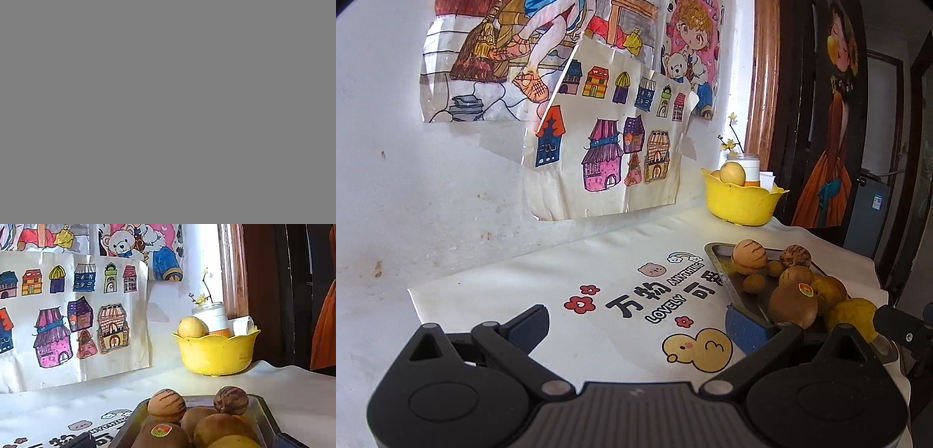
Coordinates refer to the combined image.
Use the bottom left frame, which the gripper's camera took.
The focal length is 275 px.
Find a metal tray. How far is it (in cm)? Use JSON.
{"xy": [261, 410], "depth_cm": 38.5}
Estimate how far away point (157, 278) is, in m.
0.652
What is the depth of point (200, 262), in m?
0.742
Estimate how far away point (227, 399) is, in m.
0.385
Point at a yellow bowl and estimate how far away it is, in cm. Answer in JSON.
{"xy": [216, 351], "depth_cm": 57.9}
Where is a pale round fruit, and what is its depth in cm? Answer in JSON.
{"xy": [191, 327], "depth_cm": 57.5}
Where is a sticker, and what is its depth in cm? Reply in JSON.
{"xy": [161, 430], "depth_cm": 26.6}
